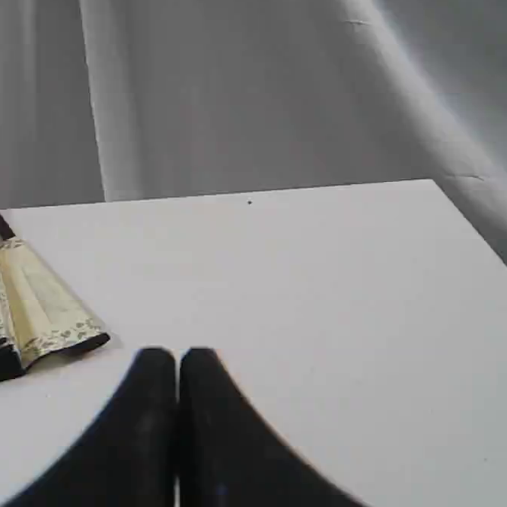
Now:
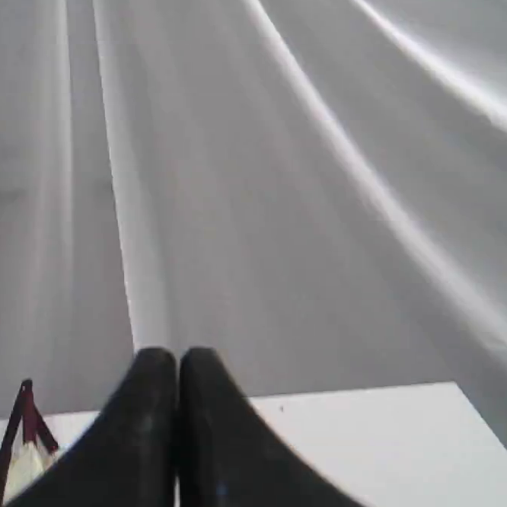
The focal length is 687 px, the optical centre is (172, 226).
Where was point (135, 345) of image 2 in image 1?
[105, 171]
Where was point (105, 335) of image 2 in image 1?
[73, 160]
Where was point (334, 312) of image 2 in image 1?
[310, 140]
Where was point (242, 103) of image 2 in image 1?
out of view
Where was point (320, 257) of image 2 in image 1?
[299, 81]
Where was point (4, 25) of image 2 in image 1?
out of view
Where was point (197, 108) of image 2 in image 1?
out of view
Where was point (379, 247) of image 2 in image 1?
[362, 72]
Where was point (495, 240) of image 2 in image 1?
[483, 68]
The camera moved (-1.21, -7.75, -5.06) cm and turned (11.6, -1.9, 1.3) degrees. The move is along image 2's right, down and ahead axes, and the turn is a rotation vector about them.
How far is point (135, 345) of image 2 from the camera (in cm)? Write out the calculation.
Same point in image 1: (105, 171)
Lens distortion: small
With the camera's turn undone = (105, 171) rotated by (-11.6, 1.9, -1.3) degrees = (128, 312)
Shift in y = 312 - 345 = -33 px
Pixels from centre = 312 - 226 = 86 px
Depth = (focal length · move down - pixels from centre · move ahead) / shift = (687 · (-7.75) - 86 · (-5.06)) / (-33) = (-5324.25 - (-435.16)) / (-33) = -4889.09 / (-33) = 148.2 cm
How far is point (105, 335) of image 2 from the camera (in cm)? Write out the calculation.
Same point in image 1: (73, 160)
Lens distortion: small
With the camera's turn undone = (73, 160) rotated by (-11.6, 1.9, -1.3) degrees = (96, 302)
Shift in y = 302 - 335 = -33 px
Pixels from centre = 302 - 226 = 76 px
Depth = (focal length · move down - pixels from centre · move ahead) / shift = (687 · (-7.75) - 76 · (-5.06)) / (-33) = (-5324.25 - (-384.56)) / (-33) = -4939.69 / (-33) = 149.7 cm
